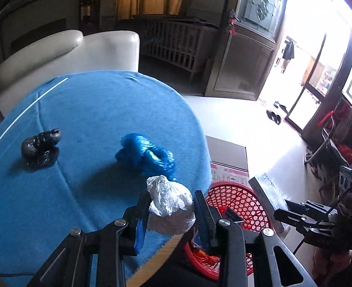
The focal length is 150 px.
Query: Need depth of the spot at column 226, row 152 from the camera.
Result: 0.590 metres
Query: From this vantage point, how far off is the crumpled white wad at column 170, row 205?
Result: 0.091 metres
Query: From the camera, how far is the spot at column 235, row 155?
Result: 0.590 metres
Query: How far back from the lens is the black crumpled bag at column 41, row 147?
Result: 0.243 metres
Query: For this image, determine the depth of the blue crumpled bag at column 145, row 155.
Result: 0.244 metres
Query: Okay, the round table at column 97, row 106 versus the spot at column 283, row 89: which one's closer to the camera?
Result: The round table at column 97, row 106
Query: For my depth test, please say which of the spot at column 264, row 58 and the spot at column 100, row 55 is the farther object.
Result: The spot at column 264, row 58
